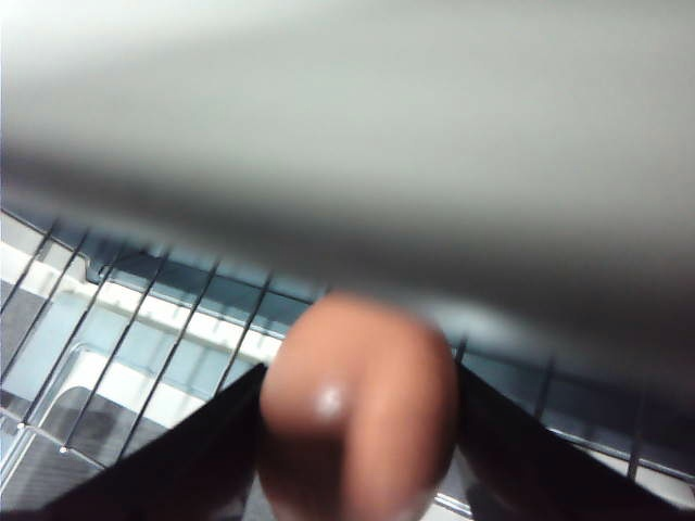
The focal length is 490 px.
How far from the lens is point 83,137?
146mm

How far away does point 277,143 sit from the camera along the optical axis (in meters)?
0.121

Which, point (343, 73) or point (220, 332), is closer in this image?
point (343, 73)

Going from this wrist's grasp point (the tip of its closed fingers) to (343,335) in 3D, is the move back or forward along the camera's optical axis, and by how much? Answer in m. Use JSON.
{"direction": "back", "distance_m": 0.031}

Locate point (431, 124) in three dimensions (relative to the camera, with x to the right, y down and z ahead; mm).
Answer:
(16, -29, 106)

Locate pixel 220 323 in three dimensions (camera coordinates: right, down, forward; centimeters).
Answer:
(-5.7, 2.8, 20.8)

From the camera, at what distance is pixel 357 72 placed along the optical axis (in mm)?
104

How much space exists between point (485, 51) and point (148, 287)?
0.186 metres

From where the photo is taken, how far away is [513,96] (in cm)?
9.7

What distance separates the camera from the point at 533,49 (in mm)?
93

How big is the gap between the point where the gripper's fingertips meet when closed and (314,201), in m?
0.047

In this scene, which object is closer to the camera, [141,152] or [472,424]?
[472,424]

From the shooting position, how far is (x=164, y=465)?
7.6 cm

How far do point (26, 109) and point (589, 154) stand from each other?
6.00 inches

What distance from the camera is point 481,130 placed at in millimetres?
103

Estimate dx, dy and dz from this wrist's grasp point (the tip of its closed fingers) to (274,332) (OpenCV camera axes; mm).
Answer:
(-35, 1, 79)

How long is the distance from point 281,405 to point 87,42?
103mm

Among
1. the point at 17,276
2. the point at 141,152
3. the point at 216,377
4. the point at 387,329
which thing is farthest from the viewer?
the point at 17,276

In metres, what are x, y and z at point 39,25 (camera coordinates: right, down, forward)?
(-0.081, -0.060, 0.125)

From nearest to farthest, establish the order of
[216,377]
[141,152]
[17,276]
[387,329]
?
[387,329] → [141,152] → [216,377] → [17,276]

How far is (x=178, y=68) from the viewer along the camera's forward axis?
11.8 cm

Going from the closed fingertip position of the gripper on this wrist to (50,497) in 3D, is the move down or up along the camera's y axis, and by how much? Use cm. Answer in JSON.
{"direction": "down", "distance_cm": 9.0}

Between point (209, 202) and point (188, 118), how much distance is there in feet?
0.097

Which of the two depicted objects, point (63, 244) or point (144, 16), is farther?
point (63, 244)

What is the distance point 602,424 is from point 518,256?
3.43 inches

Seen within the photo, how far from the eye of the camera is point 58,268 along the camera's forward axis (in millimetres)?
228

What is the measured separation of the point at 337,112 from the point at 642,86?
61 mm
